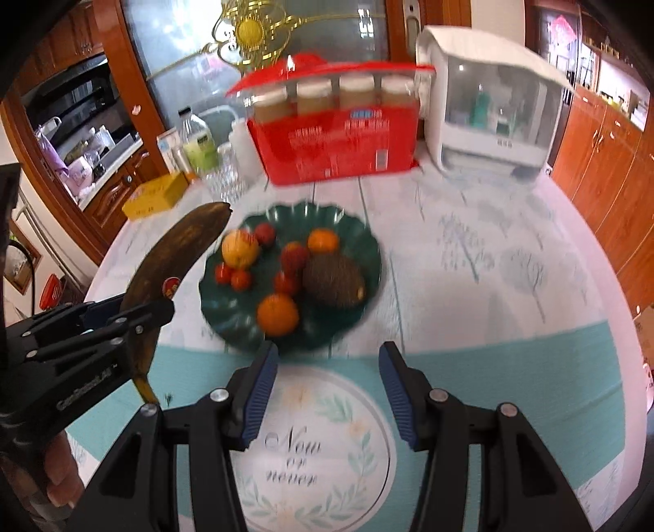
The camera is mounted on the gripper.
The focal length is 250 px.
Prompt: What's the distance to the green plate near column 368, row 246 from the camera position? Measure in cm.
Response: 31

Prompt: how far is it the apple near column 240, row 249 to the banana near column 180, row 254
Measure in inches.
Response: 6

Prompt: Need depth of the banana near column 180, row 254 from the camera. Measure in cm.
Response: 15

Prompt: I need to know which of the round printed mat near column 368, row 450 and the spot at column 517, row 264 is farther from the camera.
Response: spot at column 517, row 264

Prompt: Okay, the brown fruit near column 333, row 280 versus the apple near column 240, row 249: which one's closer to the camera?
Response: brown fruit

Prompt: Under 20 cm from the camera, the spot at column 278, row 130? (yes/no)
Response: No.

